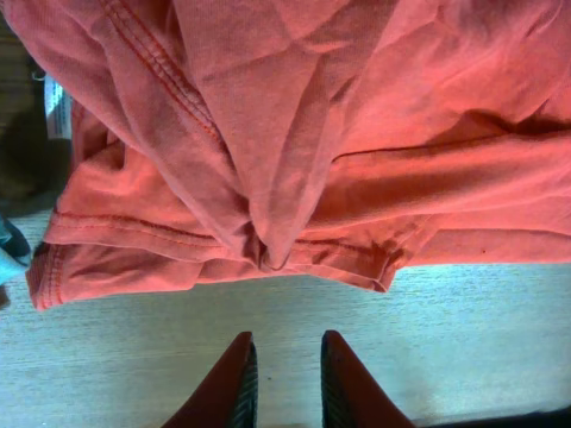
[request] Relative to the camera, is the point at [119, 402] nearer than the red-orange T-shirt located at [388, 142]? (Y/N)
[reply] N.
